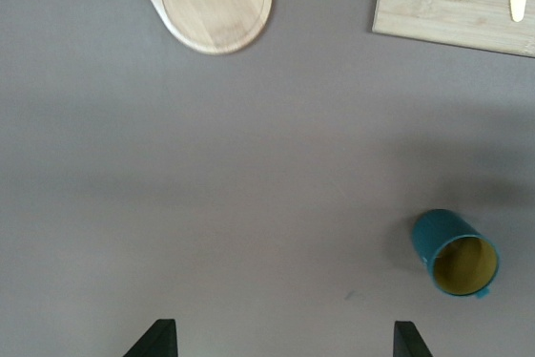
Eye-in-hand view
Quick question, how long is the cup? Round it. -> Along its longest axis, the cup measures 12 centimeters.
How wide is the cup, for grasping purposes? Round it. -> The cup measures 8 centimeters across.
